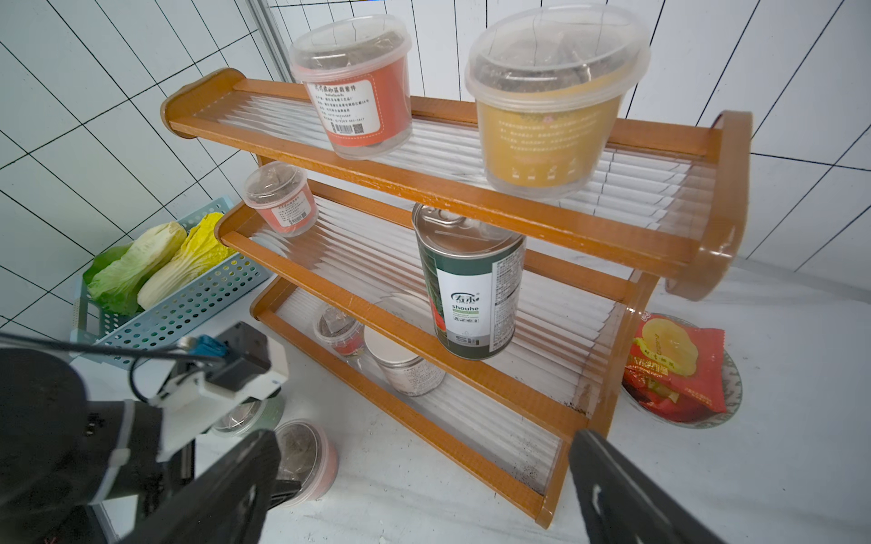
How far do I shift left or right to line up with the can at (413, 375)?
left by 1.5 cm
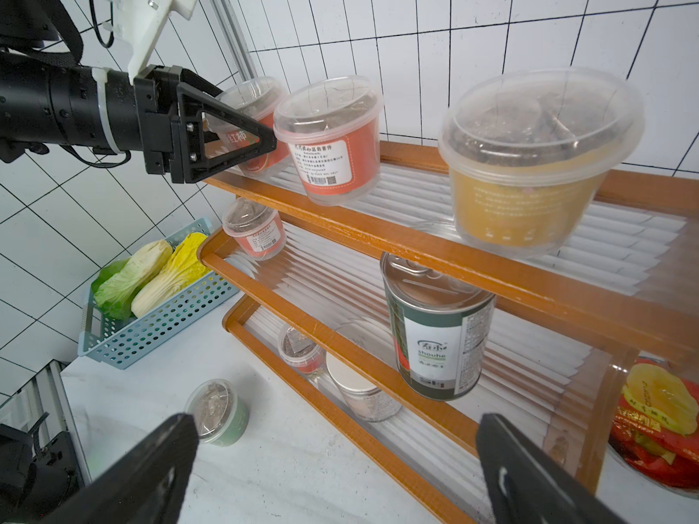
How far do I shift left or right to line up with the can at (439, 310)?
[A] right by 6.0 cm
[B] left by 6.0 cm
[A]
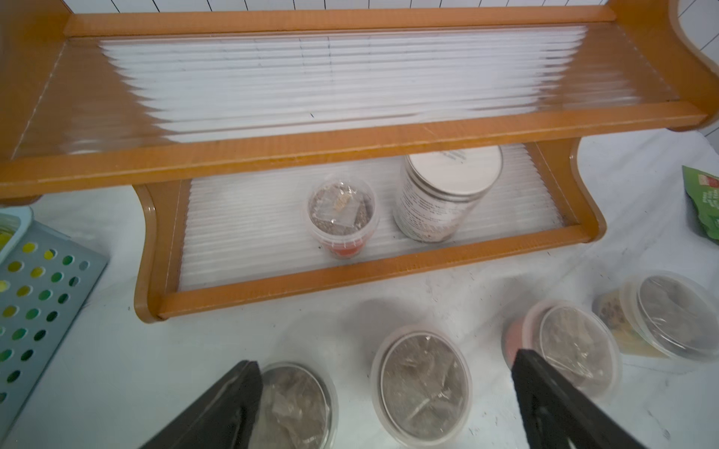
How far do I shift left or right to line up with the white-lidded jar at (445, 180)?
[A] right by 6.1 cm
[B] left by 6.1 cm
[A]
